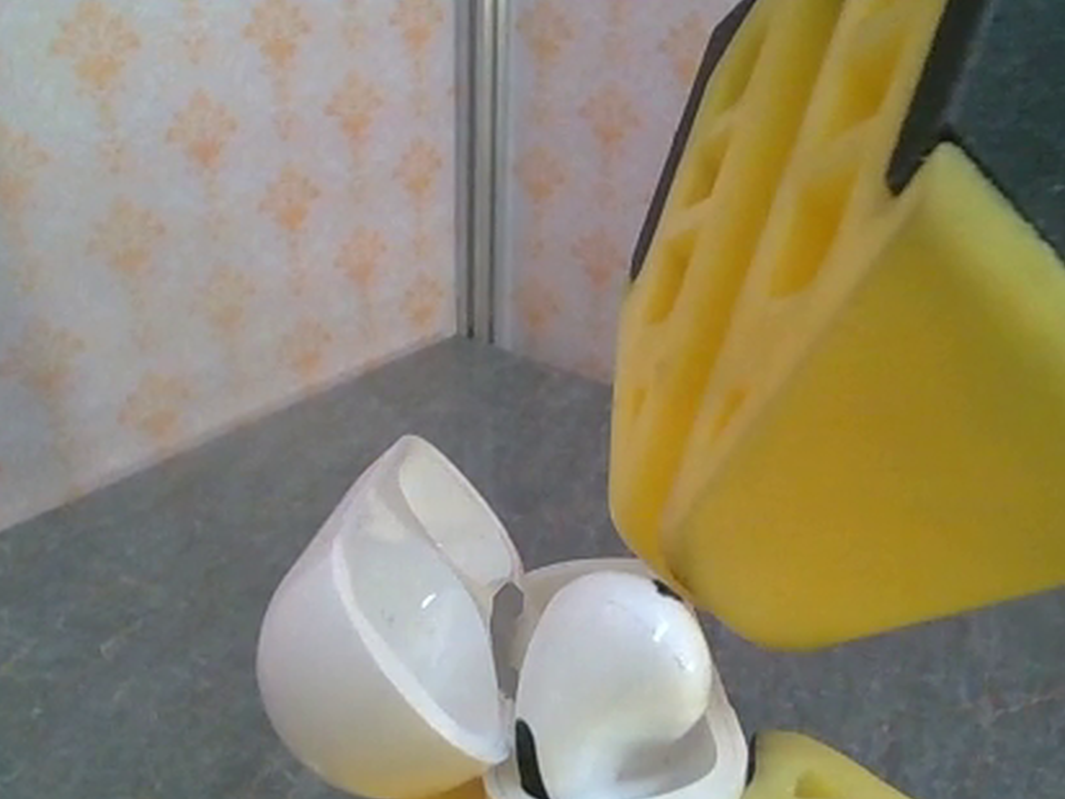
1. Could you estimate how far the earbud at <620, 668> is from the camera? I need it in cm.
It's 7.6 centimetres away.
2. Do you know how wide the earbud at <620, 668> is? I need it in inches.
It's about 0.6 inches across.
